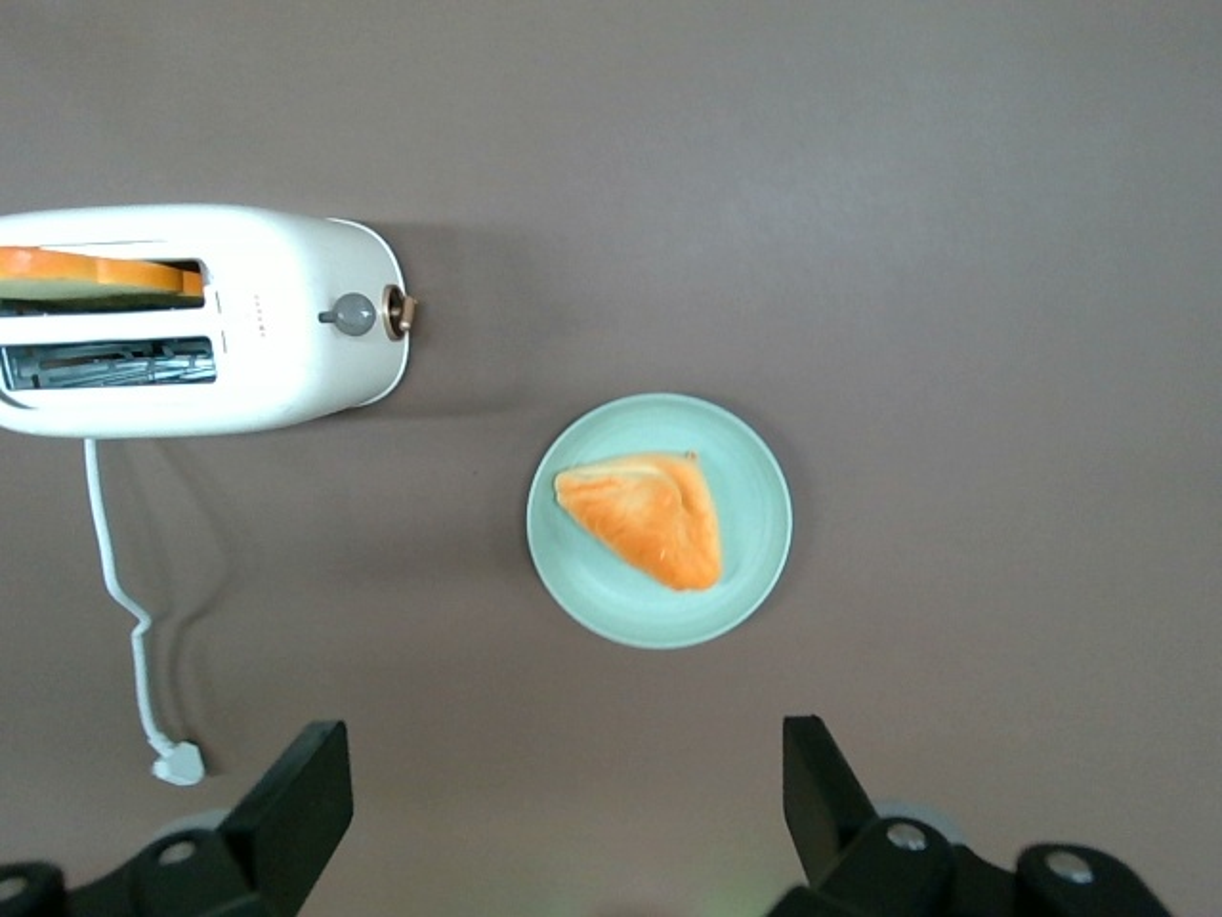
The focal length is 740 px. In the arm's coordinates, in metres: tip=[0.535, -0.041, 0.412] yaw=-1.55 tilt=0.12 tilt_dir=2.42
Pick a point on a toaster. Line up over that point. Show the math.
Toaster: pixel (193, 321)
Where the gripper would land: (651, 413)
Offset right in the image ≈ -0.248 m
Offset up in the image ≈ 0.079 m
Image right, in the arm's axes = (cos(yaw), sin(yaw)) = (cos(-1.55), sin(-1.55)) = (0.021, -1.000)
Image up, in the arm's axes = (-sin(yaw), cos(yaw)) = (1.000, 0.021)
Move = offset right × image right + offset up × image up = -0.248 × (0.021, -1.000) + 0.079 × (1.000, 0.021) = (0.074, 0.250) m
Target = tip + move = (0.535, -0.041) + (0.074, 0.250) = (0.609, 0.209) m
Length of the move = √(0.074² + 0.250²) = 0.261 m
Lined up already (within 0.02 m)? 0.261 ≥ 0.02, so no
